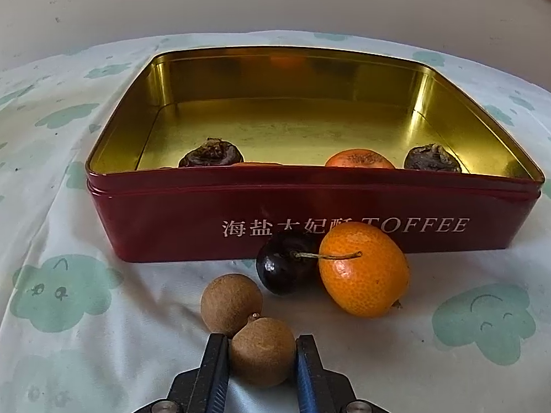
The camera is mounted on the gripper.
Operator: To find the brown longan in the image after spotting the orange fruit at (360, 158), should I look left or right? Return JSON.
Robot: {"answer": "left"}
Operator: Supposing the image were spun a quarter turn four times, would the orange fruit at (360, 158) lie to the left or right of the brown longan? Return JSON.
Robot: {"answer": "right"}
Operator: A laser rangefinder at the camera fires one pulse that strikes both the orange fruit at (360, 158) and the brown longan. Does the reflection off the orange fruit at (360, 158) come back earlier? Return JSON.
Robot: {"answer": "no"}
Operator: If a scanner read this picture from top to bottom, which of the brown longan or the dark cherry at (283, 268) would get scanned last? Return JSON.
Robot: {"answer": "the brown longan"}
